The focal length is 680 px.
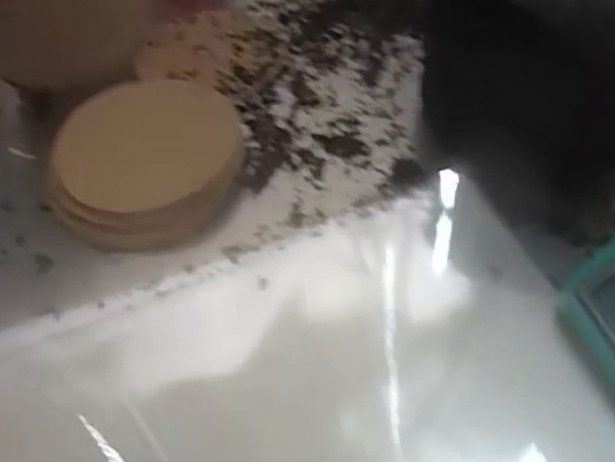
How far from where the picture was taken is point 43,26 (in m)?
0.597

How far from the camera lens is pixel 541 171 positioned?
1.678 feet

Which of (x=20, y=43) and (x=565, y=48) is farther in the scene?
(x=20, y=43)

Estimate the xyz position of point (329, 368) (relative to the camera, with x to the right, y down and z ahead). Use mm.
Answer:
(17, 97, 490)

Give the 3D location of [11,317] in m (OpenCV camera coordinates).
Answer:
(-0.198, 0.058, 0.495)

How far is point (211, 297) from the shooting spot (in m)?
0.496

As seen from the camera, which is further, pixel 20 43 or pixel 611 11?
pixel 20 43

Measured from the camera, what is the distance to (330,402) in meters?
0.488

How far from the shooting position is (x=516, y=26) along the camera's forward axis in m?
0.427

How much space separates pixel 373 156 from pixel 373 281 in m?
0.128

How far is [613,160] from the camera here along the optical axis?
20.91 inches

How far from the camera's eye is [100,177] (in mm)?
567

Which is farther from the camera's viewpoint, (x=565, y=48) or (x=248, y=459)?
(x=248, y=459)

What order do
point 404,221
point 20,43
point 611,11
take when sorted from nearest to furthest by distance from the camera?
point 611,11 → point 404,221 → point 20,43

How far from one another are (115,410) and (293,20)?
1.324 ft

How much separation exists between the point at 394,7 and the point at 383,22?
0.080 ft

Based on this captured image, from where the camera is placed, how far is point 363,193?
54.7cm

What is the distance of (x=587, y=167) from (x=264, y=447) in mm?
324

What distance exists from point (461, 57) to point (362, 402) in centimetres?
26.2

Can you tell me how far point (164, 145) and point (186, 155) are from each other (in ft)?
0.063

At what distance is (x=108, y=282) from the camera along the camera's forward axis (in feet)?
1.648

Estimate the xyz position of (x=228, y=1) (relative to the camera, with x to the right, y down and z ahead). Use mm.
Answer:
(-78, -234, 706)

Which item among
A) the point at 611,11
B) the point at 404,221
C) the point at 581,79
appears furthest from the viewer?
the point at 404,221
